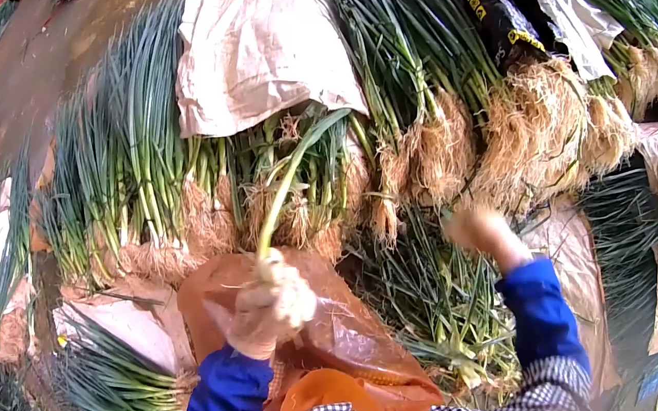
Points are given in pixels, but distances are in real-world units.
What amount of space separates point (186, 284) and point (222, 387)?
0.859 ft

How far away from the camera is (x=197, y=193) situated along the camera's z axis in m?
0.599

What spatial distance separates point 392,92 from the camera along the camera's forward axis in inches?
24.18

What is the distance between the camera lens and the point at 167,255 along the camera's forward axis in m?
0.574

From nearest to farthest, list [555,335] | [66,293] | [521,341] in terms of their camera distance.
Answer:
[555,335], [521,341], [66,293]

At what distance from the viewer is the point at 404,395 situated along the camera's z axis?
1.413 ft

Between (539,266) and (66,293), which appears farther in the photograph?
(66,293)

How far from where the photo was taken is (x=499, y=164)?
53.7cm

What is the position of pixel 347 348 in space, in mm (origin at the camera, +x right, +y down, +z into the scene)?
(33, 239, 493)

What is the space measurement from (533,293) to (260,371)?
39.8 centimetres

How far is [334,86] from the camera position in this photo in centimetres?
55.1

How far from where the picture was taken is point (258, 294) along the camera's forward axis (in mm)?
324

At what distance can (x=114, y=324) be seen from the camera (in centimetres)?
81.8

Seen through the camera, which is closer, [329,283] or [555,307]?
[555,307]

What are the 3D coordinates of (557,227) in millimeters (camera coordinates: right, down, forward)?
(710, 51, 794)

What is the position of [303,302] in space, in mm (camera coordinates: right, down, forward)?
(-27, 103, 327)

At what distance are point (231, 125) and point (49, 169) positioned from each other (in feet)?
4.218

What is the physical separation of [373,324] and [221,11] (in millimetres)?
805

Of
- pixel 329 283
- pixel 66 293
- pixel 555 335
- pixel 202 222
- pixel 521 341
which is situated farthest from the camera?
pixel 66 293

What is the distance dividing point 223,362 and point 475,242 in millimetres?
414

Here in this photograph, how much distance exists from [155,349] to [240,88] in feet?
2.652

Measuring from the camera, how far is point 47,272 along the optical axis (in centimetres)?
99.5
